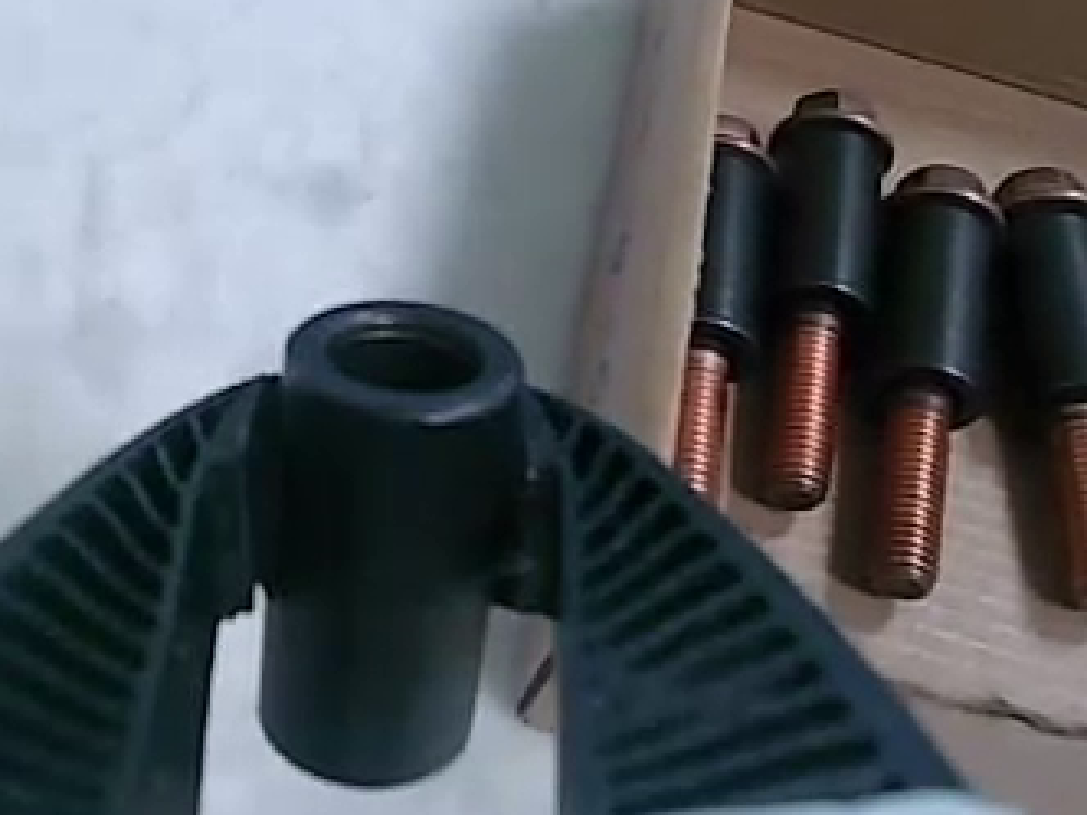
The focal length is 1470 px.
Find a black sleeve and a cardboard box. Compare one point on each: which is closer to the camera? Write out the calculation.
Black sleeve: pixel (378, 564), depth ≈ 12.4 cm
Cardboard box: pixel (679, 90), depth ≈ 20.8 cm
Compare the depths: 12.4 < 20.8
Answer: black sleeve
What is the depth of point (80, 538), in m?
0.108
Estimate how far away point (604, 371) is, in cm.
19.5
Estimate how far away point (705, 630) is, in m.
0.098
